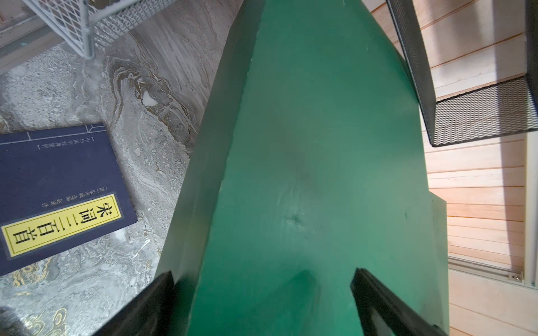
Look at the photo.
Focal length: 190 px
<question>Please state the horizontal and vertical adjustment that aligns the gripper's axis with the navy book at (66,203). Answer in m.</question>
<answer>Move the gripper 0.230 meters to the left and 0.041 meters down.</answer>
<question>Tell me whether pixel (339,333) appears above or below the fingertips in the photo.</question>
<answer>In the photo, pixel (339,333) is below the fingertips.</answer>
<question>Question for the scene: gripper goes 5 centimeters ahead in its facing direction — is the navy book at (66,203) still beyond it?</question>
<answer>yep</answer>
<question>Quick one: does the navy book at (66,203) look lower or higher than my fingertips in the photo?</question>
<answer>In the photo, the navy book at (66,203) appears higher than the fingertips.</answer>
